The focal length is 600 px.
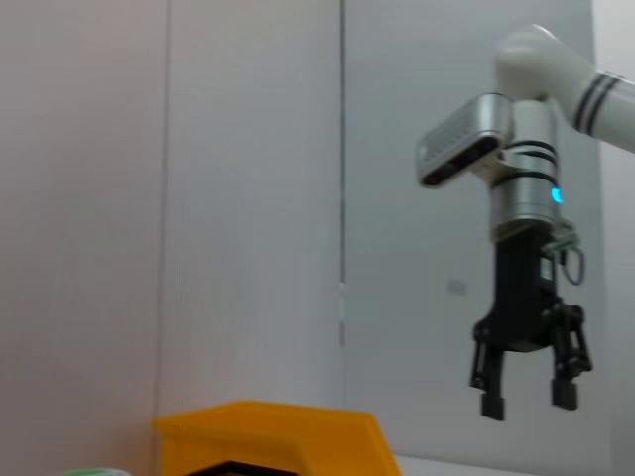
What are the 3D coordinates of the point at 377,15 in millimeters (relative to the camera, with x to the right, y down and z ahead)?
(116, -392, 1057)

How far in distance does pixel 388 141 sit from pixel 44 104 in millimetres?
583

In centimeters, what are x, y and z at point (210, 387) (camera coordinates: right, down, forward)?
(-12.3, 18.1, 74.8)

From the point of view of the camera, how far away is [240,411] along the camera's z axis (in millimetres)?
717

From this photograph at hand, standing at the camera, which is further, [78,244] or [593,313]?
[593,313]

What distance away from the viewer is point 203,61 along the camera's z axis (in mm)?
773

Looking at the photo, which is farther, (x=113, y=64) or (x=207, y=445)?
(x=113, y=64)

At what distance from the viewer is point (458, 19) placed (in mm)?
973

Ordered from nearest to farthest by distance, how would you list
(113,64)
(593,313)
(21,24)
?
(21,24), (113,64), (593,313)

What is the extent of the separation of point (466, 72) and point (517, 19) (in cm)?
10.3

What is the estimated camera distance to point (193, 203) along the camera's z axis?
74.2 centimetres

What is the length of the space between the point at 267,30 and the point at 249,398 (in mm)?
525

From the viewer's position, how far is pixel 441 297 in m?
0.95

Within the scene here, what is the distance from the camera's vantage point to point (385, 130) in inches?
40.38

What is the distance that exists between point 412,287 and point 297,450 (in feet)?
1.62

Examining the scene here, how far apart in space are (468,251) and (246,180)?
0.36 metres

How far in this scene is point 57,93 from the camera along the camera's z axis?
1.971 ft

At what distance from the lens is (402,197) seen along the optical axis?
1.00m

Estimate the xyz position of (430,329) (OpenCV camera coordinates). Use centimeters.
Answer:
(18.7, 14.0, 95.1)

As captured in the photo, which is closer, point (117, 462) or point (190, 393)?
point (117, 462)

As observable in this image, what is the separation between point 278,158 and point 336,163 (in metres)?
0.16

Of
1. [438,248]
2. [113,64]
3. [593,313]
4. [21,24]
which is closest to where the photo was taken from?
[21,24]

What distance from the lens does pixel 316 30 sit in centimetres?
99.5
